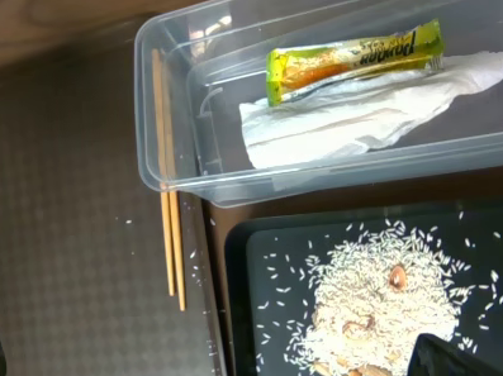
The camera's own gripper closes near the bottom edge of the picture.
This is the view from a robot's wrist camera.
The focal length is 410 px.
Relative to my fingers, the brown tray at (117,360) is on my left.
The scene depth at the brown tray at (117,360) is 40.5cm.
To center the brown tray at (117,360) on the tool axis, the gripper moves 8.5cm to the left and 22.4cm down.
